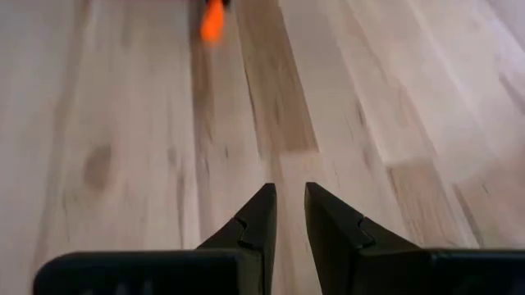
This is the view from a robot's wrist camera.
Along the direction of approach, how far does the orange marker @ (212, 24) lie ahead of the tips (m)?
0.163
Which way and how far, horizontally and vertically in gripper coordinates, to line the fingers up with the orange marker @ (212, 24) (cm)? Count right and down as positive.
(-6.1, -7.4)
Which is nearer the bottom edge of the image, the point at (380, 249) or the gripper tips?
the point at (380, 249)
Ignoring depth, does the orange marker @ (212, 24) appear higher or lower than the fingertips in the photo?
higher
